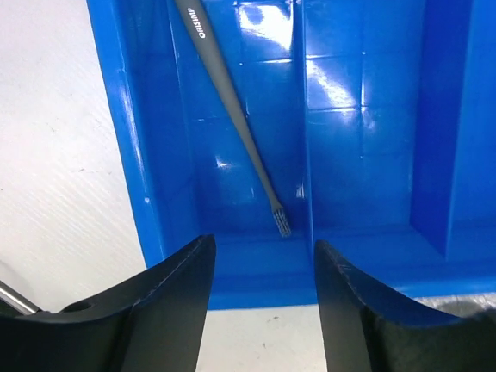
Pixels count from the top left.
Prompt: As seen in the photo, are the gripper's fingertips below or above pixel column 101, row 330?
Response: above

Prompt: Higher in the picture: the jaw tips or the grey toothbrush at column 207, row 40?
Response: the grey toothbrush at column 207, row 40

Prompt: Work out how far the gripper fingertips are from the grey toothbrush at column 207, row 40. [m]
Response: 0.138

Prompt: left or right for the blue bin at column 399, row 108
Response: right

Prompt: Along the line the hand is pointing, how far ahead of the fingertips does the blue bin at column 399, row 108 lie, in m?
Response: 0.118

